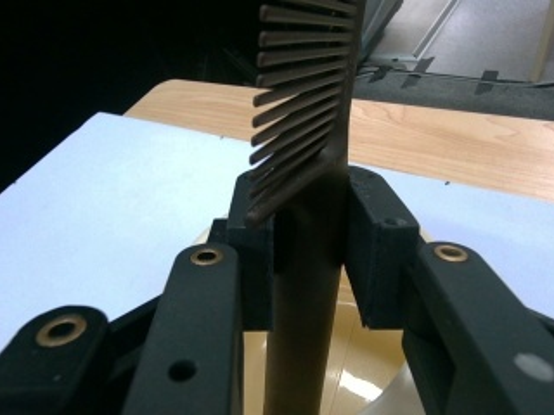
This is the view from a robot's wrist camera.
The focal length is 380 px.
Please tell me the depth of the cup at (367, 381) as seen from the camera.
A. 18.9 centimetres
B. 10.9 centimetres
A. 18.9 centimetres
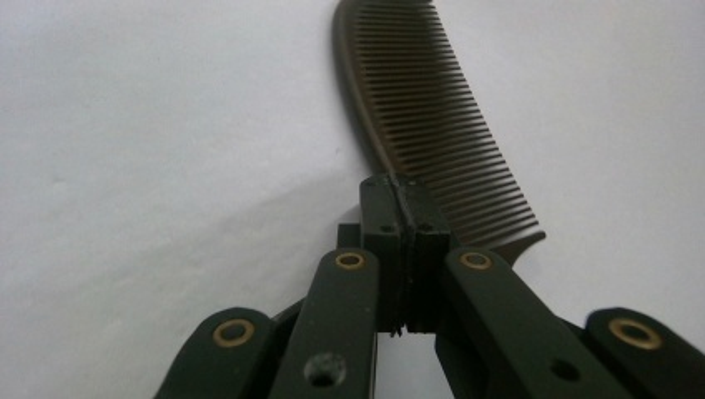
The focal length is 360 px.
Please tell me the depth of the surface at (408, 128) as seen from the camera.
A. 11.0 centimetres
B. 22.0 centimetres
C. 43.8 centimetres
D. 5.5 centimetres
A. 11.0 centimetres
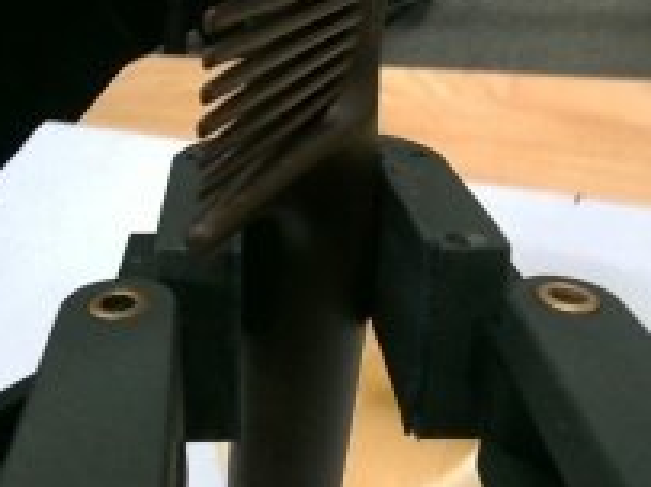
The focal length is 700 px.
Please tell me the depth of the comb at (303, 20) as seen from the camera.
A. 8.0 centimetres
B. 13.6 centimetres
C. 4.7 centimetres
A. 8.0 centimetres
